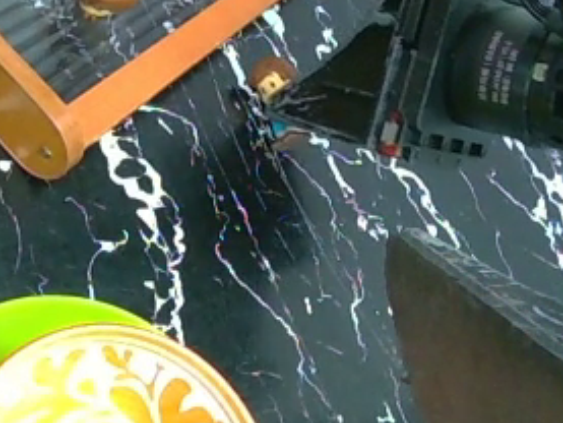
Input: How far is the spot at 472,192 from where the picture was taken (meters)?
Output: 0.519 m
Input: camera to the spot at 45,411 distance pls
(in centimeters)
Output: 27.4 cm
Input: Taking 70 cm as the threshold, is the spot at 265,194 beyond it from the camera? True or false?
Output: False
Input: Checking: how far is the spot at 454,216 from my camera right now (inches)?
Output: 19.6 in
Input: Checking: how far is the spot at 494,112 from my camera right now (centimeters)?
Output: 34.2 cm
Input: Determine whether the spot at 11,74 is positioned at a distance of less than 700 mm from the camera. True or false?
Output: True
